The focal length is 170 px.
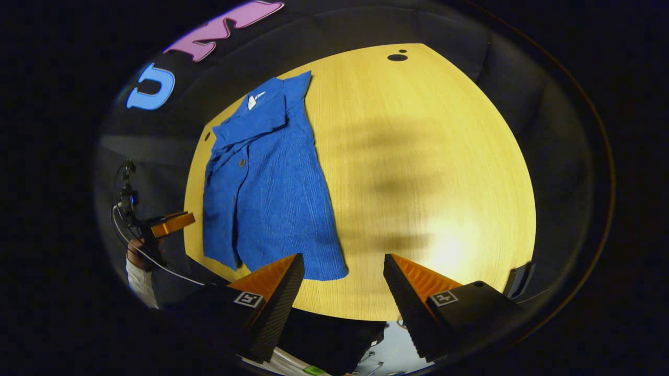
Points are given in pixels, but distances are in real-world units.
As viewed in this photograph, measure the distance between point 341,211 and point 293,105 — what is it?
30.2 cm

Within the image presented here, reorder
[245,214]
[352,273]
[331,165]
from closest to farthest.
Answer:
[352,273]
[331,165]
[245,214]

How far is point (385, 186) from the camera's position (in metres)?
0.226

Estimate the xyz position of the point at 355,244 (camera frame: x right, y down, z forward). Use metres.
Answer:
(0.029, 0.084, 0.225)

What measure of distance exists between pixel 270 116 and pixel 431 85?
38.2cm

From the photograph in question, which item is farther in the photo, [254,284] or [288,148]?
[288,148]

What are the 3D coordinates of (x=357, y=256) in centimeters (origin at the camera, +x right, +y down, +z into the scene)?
(3.1, 10.5, 22.0)

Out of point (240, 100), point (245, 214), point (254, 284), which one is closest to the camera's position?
point (254, 284)

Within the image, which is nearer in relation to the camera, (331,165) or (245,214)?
(331,165)

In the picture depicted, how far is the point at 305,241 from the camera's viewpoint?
0.822 ft

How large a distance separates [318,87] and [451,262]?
1.603ft

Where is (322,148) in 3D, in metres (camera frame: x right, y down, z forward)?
(-0.023, -0.088, 0.287)

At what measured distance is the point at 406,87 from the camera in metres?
0.245

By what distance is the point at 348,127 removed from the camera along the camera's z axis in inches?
10.82

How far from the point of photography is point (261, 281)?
88 mm

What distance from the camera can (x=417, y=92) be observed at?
0.767 ft

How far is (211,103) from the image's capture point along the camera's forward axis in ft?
1.601

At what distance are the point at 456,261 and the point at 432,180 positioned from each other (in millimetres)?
133

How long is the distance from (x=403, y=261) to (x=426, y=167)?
155 millimetres

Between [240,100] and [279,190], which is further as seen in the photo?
[240,100]

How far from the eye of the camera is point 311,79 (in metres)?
0.367

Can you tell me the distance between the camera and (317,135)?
29.9 cm

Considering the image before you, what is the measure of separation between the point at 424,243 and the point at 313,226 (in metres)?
0.163
